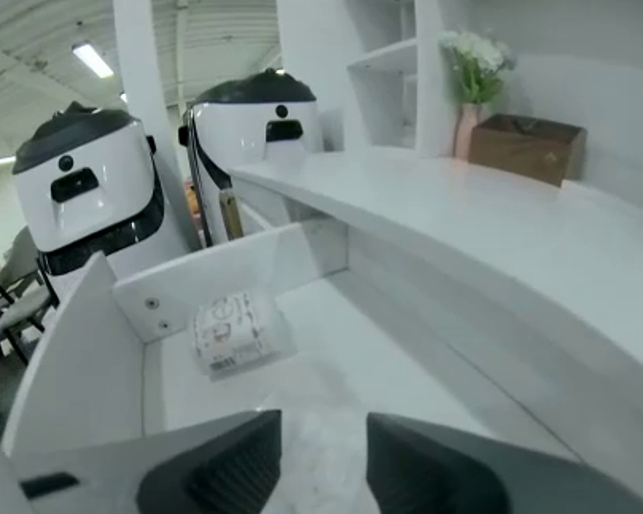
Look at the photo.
viewer distance to the small printed packet at (228, 331) (mm): 189
range the small printed packet at (228, 331) to the point at (401, 330) (mm): 168
range to the point at (505, 161) (mm): 372
d(the point at (505, 161), the point at (339, 479)) (mm): 526
distance camera to the point at (164, 376) (mm): 195
viewer distance to the point at (443, 328) (mm): 209
estimated depth of the point at (268, 128) (mm): 891
